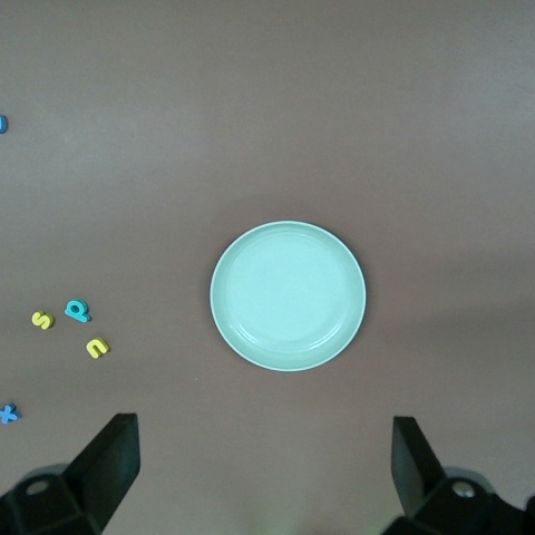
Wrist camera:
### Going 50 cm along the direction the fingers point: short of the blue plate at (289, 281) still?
nope

